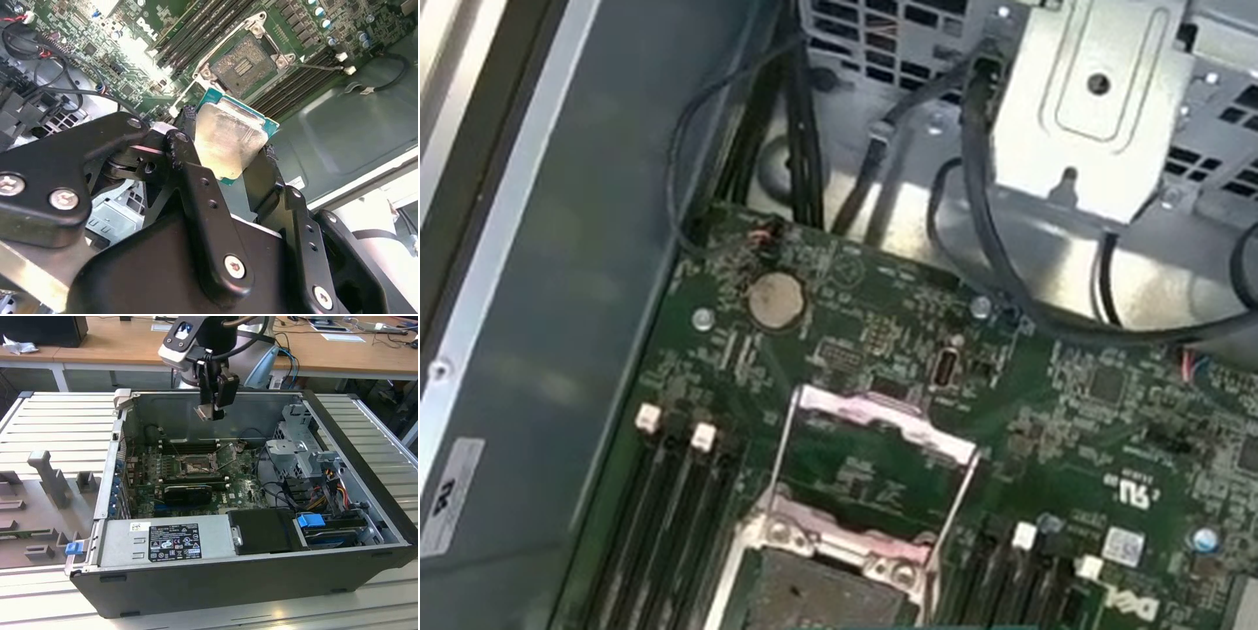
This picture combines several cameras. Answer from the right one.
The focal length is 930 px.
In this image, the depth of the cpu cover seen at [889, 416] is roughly 12.8 inches.
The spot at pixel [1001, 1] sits 10.8 inches from the camera.
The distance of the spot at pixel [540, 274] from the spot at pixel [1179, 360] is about 8.3 inches.
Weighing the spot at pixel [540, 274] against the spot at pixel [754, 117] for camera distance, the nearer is the spot at pixel [540, 274].
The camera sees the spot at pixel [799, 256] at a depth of 13.5 inches.
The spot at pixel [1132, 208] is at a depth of 10.1 inches.
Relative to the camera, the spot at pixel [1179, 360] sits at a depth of 12.5 inches.
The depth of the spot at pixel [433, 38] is 15.2 inches.
